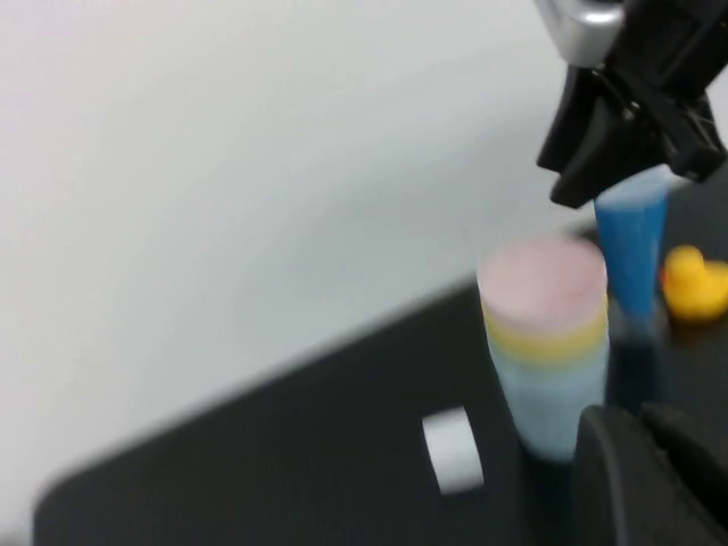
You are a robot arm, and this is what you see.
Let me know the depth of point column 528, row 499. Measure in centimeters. Depth: 48.8cm.
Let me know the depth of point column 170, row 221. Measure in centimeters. Depth: 56.0cm.
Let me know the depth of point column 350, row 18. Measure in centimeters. Depth: 53.7cm.
